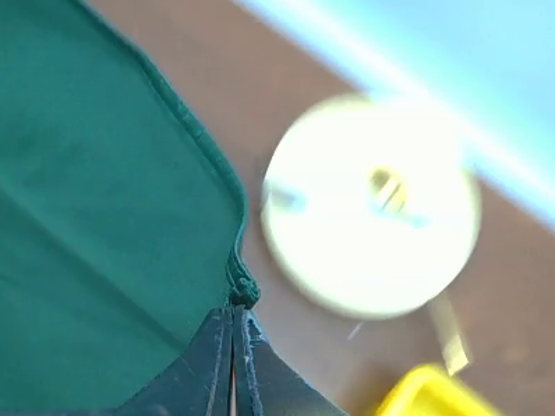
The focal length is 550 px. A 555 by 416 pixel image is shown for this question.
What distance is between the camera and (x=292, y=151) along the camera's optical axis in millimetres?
509

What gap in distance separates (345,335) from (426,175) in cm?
17.4

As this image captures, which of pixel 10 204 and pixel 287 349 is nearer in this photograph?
pixel 10 204

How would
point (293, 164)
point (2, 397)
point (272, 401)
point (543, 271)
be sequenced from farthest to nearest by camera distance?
point (543, 271) → point (293, 164) → point (2, 397) → point (272, 401)

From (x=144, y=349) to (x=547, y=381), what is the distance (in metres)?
0.374

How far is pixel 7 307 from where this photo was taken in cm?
38.1

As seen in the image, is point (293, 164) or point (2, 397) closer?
point (2, 397)

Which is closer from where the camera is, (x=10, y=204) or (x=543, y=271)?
(x=10, y=204)

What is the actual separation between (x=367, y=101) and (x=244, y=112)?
12.0 cm

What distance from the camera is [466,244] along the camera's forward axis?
1.708 feet

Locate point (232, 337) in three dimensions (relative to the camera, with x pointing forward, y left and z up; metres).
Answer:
(0.117, 0.010, -0.028)

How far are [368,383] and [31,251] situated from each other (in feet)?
0.990

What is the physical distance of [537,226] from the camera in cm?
55.9

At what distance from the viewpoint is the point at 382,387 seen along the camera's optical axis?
479 millimetres

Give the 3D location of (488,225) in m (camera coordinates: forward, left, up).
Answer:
(0.548, -0.205, -0.018)

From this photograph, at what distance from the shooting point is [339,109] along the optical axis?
21.13 inches

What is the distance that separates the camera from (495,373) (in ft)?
1.657

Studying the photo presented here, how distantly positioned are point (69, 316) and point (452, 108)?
0.420 m

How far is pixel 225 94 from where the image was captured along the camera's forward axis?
0.532 meters

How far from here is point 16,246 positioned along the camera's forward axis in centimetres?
39.3

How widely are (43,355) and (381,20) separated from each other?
43.8 centimetres

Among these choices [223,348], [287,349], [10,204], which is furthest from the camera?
[287,349]

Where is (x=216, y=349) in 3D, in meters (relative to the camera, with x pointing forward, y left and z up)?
(0.107, 0.012, -0.028)
